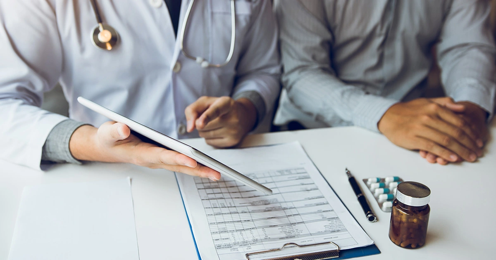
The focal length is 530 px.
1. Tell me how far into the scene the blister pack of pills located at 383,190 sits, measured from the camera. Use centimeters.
I'd estimate 77.4 cm.
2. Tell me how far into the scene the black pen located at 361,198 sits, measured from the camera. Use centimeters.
I'd estimate 76.2 cm.
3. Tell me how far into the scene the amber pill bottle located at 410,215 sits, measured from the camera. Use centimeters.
I'd estimate 65.7 cm.
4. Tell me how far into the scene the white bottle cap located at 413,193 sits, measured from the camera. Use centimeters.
I'd estimate 64.7 cm.
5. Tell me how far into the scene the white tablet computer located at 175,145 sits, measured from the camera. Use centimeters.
I'd estimate 63.6 cm.
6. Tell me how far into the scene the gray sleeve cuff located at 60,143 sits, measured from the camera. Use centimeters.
I'd estimate 80.2 cm.
